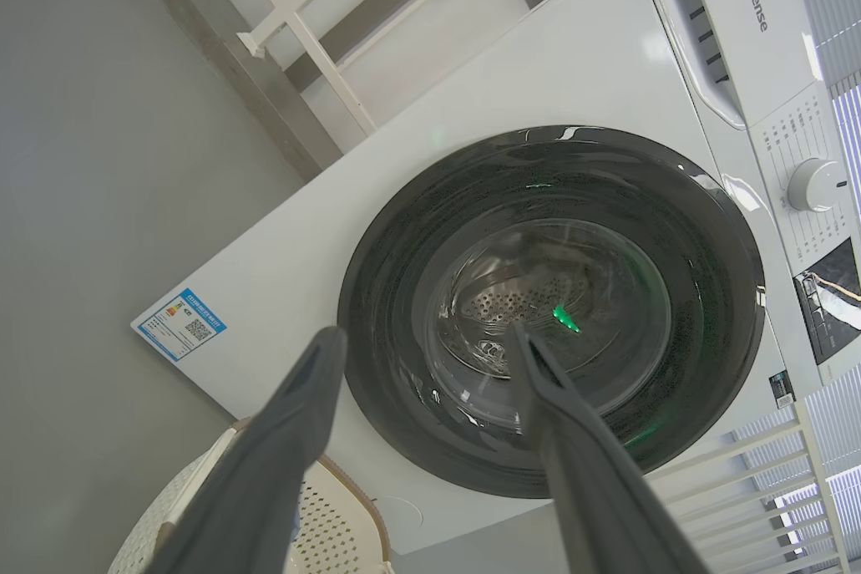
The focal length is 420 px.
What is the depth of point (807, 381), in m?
0.50
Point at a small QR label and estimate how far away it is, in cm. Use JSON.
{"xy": [183, 324], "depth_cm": 49.3}
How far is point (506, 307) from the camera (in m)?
0.51
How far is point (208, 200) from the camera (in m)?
0.73
